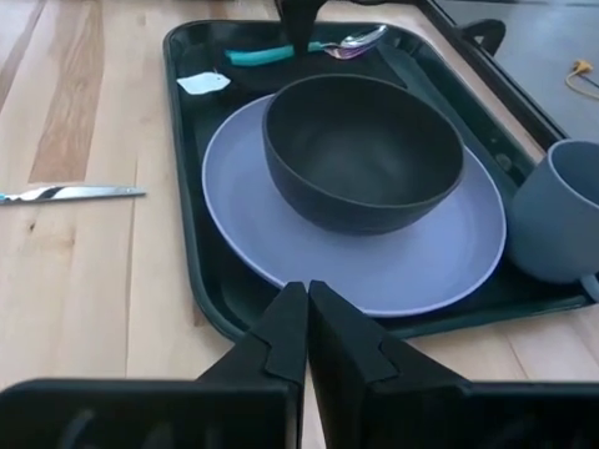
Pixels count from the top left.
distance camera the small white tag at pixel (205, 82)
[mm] 431 millimeters
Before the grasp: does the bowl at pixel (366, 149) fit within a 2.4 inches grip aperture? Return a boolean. False
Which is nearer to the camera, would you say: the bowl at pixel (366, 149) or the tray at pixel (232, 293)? The tray
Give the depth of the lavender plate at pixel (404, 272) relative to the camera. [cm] 31 centimeters
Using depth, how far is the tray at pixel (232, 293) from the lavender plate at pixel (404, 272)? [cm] 13 centimeters
